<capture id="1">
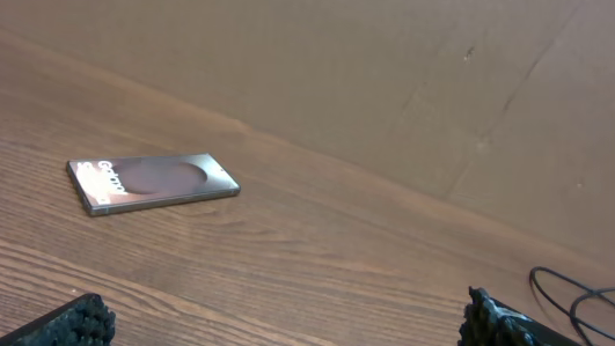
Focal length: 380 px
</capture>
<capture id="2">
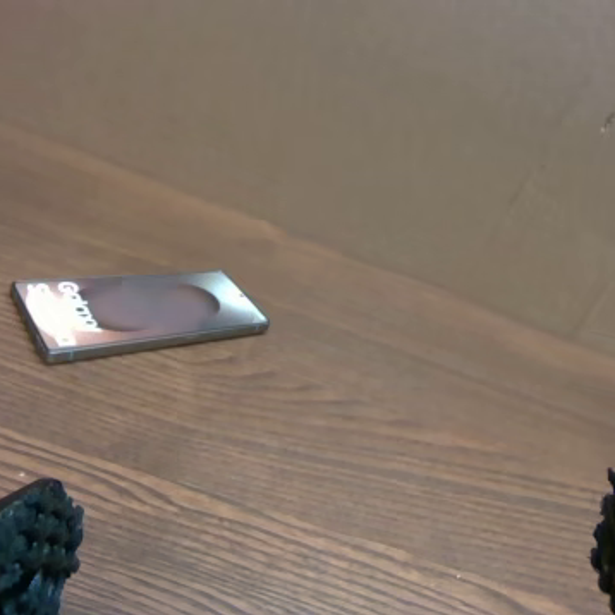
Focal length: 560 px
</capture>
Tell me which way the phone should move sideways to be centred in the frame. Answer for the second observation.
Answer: Right
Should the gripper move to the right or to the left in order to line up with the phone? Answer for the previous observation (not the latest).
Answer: Left
